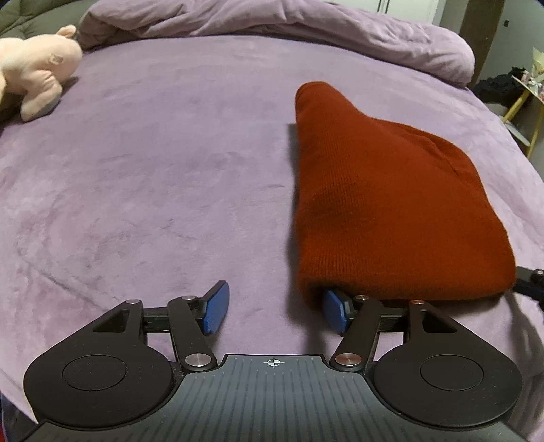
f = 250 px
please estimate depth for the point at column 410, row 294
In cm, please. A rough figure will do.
Approximately 14 cm.
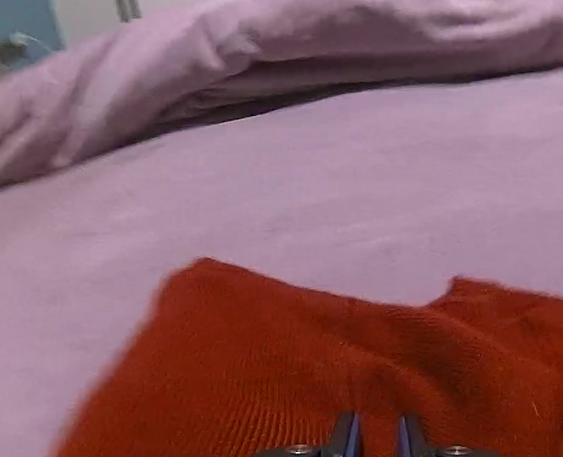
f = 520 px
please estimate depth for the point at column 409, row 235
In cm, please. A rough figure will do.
Approximately 29 cm.
